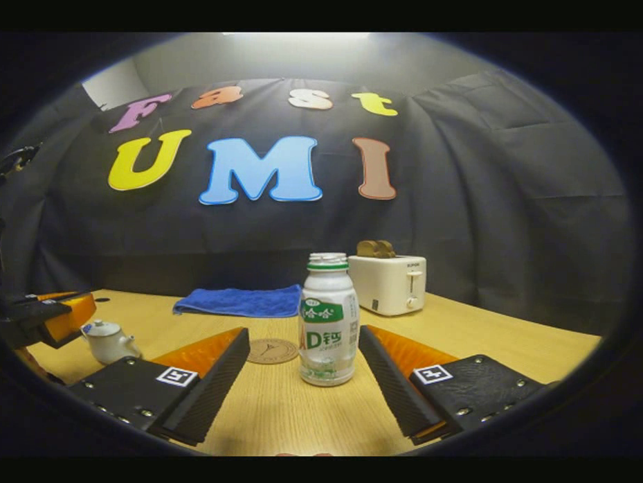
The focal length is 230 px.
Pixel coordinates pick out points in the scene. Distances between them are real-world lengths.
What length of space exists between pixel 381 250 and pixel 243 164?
469 mm

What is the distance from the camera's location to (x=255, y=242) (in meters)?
0.606

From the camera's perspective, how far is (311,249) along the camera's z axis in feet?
2.068

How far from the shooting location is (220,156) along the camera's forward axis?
0.603 m

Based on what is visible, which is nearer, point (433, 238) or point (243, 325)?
point (243, 325)

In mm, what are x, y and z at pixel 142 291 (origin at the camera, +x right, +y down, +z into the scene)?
(-574, 167, 552)

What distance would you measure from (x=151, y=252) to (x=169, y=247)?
73 mm

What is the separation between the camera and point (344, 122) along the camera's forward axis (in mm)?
681

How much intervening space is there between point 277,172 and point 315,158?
0.126 metres

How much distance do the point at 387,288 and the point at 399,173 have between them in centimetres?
45.2

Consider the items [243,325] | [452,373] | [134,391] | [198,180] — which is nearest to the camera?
[134,391]

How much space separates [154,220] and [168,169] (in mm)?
195

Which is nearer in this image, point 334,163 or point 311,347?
point 311,347

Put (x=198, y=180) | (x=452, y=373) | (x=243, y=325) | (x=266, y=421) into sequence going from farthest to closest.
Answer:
(x=198, y=180)
(x=243, y=325)
(x=266, y=421)
(x=452, y=373)

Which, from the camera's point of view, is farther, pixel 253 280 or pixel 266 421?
pixel 253 280

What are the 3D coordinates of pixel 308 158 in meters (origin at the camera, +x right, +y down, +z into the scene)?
(-0.033, -0.284, 0.644)

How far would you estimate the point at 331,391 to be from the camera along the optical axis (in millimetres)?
195

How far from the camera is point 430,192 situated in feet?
2.277

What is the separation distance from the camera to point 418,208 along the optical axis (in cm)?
68.8

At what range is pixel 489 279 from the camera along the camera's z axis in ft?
2.051

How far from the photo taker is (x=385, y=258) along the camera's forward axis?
49.2cm

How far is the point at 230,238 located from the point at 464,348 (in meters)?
0.616

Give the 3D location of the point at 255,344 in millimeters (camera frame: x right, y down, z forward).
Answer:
(-104, 186, 319)
